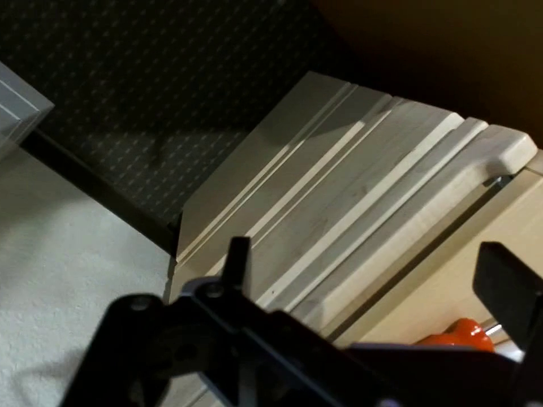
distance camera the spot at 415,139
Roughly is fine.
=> 14 inches
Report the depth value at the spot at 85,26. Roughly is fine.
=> 35 inches
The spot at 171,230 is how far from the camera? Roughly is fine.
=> 42 inches
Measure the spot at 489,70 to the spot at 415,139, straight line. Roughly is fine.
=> 5 inches
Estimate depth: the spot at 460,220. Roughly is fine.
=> 12 inches
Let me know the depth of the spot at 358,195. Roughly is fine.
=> 15 inches
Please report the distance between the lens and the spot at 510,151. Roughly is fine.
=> 11 inches
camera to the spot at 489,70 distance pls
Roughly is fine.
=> 16 inches
